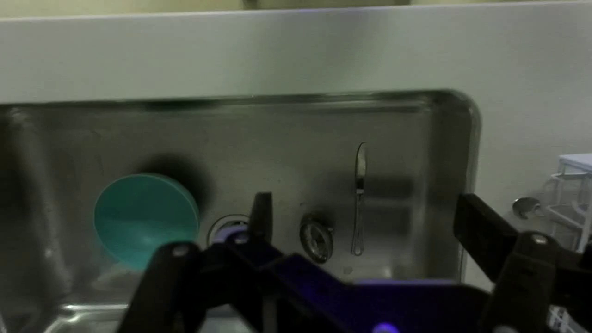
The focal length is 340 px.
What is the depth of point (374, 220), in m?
0.629
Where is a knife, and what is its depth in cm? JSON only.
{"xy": [358, 171], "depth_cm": 60.2}
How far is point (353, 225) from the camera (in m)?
0.634
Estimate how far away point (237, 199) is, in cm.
61.9
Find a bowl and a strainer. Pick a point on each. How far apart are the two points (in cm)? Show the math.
Bowl: pixel (143, 218), depth ~ 61.7 cm
Strainer: pixel (317, 240), depth ~ 63.0 cm
Offset in the image plane ~ 31.9 cm
Depth offset = 63.0 - 61.7 = 1.3 cm
Straight-line distance = sqrt(offset in the image plane**2 + depth offset**2) = sqrt(31.9**2 + 1.3**2) = 31.9 cm
